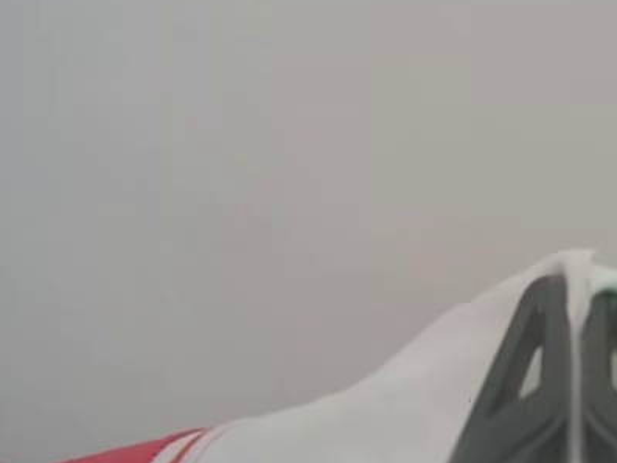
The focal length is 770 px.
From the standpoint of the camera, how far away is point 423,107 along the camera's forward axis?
0.431 meters

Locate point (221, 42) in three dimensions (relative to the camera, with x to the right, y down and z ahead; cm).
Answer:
(-4.8, -10.9, 47.7)

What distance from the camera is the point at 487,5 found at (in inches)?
15.95

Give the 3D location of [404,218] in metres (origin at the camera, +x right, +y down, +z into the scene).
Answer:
(0.053, -0.006, 0.448)

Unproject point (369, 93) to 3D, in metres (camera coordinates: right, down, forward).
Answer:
(0.033, -0.077, 0.444)

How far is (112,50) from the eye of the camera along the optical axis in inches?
19.77

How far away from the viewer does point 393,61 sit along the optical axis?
17.08 inches

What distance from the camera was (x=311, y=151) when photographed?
0.464 metres

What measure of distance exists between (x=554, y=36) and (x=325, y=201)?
0.162 metres

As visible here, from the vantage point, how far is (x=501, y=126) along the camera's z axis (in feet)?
1.355

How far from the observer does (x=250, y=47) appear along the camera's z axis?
0.470 m

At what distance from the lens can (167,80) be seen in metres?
0.492

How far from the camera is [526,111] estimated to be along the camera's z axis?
40.5cm
